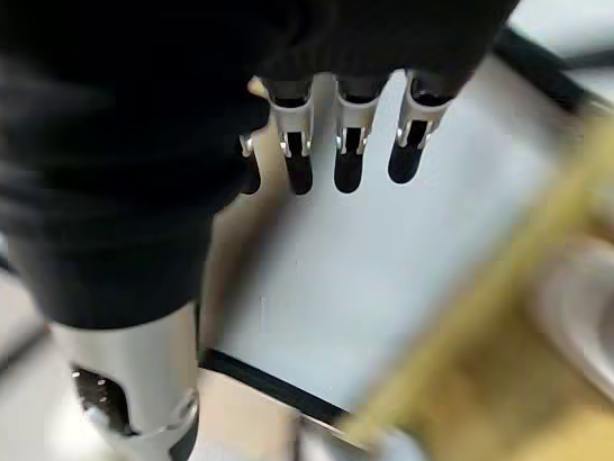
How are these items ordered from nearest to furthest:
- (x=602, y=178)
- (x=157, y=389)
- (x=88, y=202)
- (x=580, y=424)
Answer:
1. (x=88, y=202)
2. (x=157, y=389)
3. (x=580, y=424)
4. (x=602, y=178)

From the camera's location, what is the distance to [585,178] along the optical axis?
395 mm

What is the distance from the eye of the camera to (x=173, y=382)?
0.070 meters

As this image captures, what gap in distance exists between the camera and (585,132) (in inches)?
15.30

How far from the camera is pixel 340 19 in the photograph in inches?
2.35

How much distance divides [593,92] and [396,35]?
1.381 feet

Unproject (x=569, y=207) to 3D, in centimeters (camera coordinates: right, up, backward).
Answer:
(28.0, 2.3, -40.4)

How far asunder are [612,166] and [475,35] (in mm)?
420

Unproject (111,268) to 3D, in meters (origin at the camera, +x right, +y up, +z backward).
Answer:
(-0.030, -0.006, -0.052)

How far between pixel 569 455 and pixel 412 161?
31.3cm

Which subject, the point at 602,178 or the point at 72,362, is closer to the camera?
the point at 72,362

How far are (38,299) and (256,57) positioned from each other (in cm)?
5.3

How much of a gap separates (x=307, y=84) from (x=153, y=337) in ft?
0.301

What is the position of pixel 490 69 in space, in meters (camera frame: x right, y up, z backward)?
(0.190, 0.166, -0.398)

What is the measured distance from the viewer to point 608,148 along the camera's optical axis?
0.381m

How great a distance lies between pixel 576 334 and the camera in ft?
1.010

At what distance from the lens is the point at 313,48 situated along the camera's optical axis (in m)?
0.065

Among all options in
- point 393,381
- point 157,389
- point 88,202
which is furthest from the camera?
point 393,381

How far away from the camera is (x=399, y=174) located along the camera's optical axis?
19.0 cm

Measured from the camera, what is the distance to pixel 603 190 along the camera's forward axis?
394 mm

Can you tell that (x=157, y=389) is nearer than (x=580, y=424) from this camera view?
Yes

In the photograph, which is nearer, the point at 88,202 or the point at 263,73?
the point at 88,202

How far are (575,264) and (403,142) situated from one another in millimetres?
278
